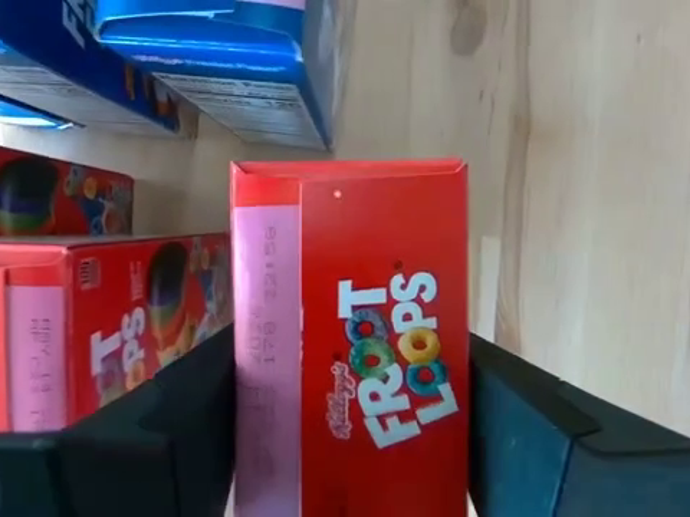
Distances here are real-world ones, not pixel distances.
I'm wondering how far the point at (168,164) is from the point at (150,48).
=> about 130mm
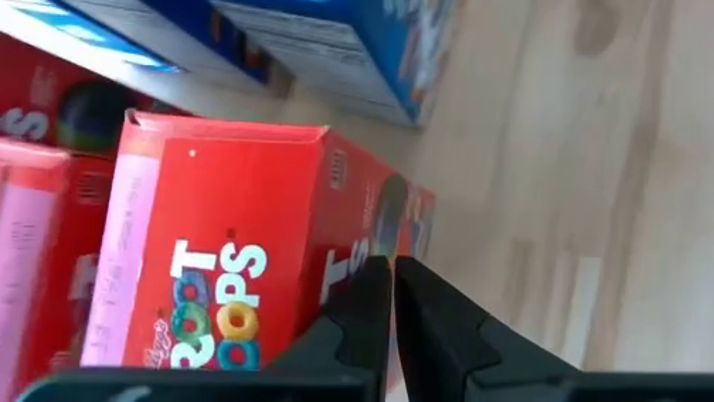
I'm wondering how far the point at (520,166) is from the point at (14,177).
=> about 201mm
